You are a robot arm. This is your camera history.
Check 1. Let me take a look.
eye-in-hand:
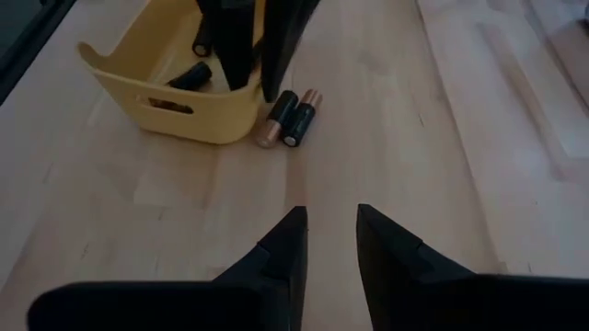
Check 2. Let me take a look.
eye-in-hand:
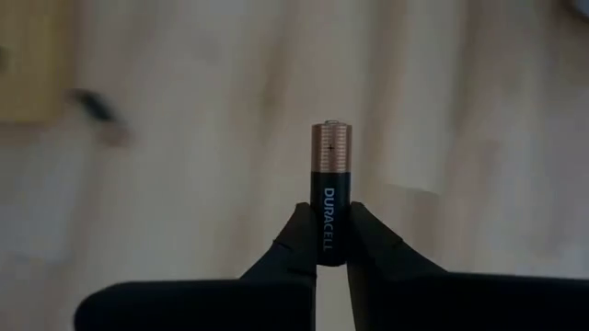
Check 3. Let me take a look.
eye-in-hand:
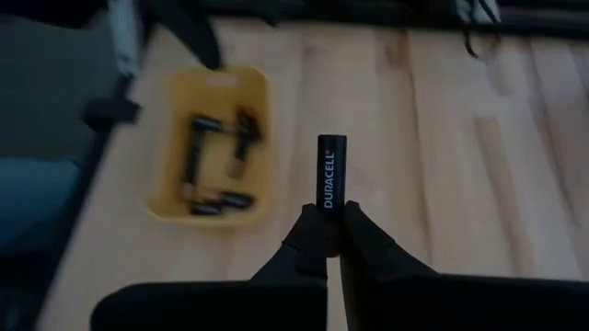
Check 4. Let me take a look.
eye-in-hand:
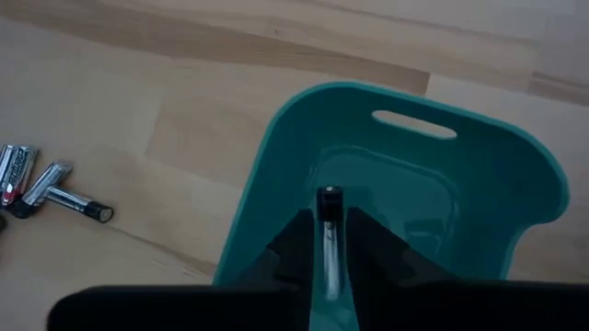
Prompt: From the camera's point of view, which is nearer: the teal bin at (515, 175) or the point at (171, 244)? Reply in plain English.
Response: Going with the teal bin at (515, 175).

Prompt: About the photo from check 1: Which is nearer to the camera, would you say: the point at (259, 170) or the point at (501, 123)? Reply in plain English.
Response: The point at (259, 170) is closer.

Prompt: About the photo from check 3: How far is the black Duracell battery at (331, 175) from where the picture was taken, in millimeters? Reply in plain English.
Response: The depth is 98 mm.

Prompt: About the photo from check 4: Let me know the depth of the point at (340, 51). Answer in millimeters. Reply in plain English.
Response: Roughly 171 mm.

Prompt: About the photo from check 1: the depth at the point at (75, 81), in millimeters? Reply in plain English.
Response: I'd say 218 mm.

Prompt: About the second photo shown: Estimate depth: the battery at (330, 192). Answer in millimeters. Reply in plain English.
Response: I'd say 99 mm.

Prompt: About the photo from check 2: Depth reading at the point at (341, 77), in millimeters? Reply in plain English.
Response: Estimated at 240 mm.

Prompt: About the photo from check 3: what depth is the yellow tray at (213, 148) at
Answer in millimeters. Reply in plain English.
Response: The camera is 308 mm from the yellow tray at (213, 148).

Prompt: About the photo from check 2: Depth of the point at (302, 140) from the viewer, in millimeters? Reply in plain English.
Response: Estimated at 234 mm.

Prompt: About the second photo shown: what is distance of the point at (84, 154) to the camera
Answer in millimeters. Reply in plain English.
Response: Estimated at 236 mm.

